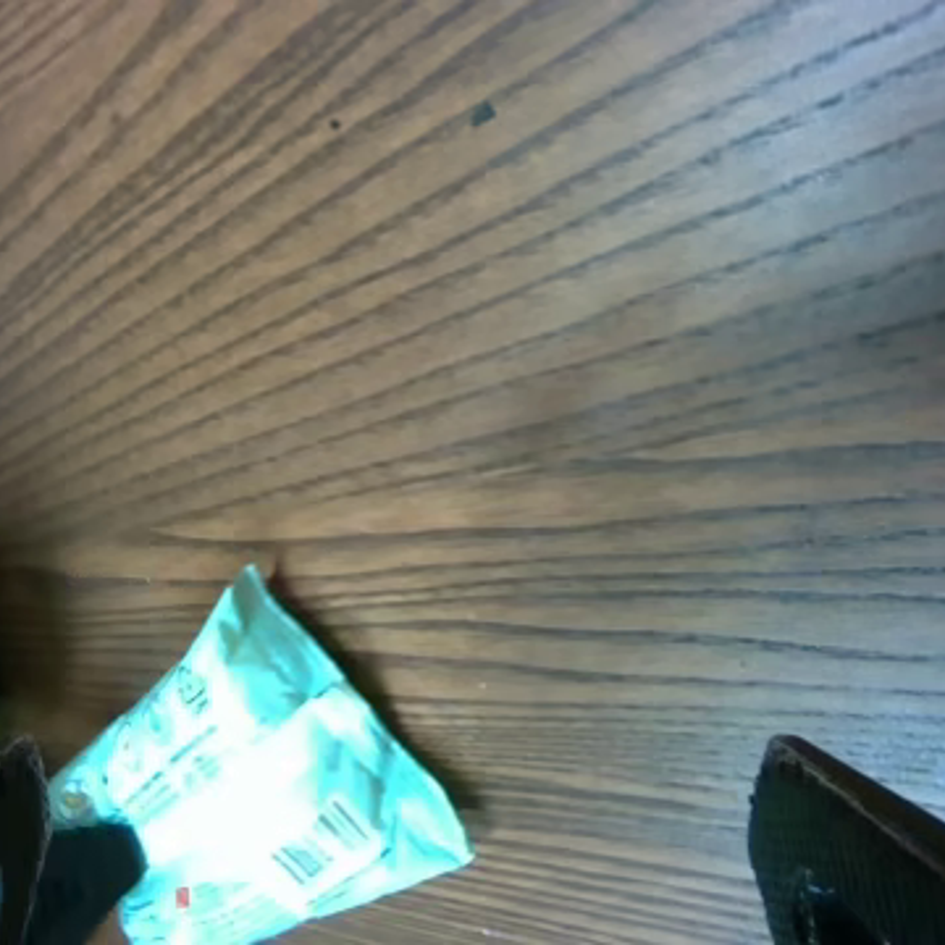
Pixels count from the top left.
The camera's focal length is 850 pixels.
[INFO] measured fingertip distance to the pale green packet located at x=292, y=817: 5 inches
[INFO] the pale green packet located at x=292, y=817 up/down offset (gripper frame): 4 inches down
